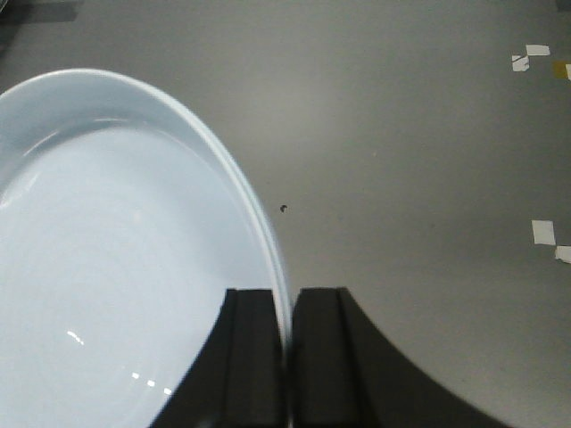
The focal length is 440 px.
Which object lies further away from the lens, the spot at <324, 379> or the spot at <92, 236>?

The spot at <92, 236>

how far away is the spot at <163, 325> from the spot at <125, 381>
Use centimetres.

2.3 centimetres

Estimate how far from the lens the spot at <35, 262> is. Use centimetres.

16.5 centimetres

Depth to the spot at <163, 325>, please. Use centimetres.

14.7 centimetres

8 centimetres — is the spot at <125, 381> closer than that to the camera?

No

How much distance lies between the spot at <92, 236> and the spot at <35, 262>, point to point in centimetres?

2.7 centimetres

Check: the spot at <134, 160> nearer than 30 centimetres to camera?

Yes

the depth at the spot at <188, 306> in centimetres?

14.4 centimetres

